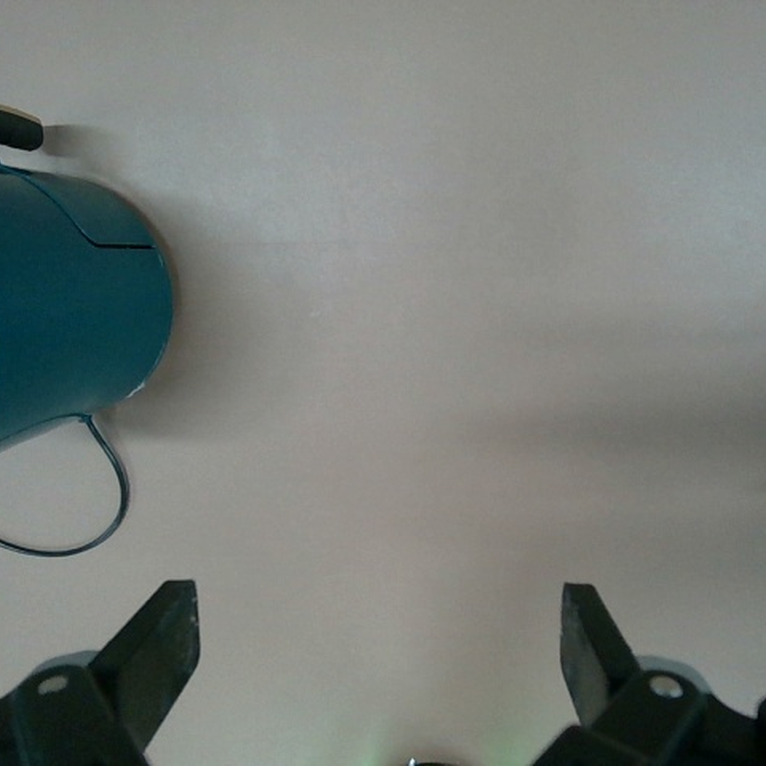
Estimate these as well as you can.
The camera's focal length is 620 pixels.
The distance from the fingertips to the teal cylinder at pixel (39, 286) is thirty-six centimetres.
